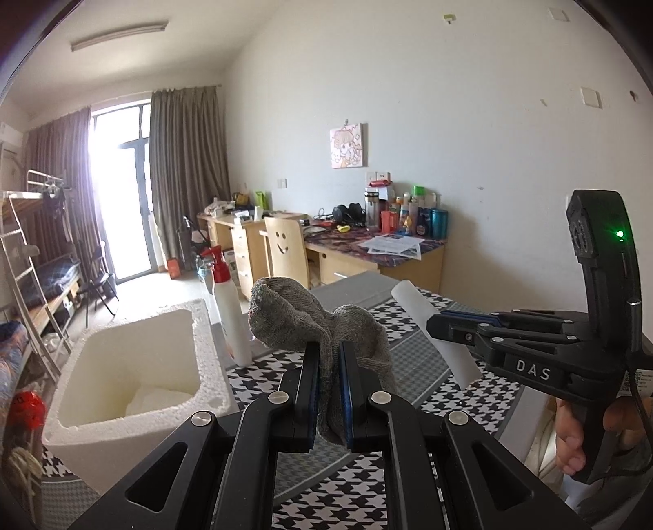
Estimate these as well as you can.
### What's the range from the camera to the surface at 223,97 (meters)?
2.791 meters

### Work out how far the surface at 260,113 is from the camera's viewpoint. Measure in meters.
2.183 meters

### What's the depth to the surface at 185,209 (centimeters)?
305.8 centimeters

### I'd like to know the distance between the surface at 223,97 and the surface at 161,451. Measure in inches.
168.4 inches

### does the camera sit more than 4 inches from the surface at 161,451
no

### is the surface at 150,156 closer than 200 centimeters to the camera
no

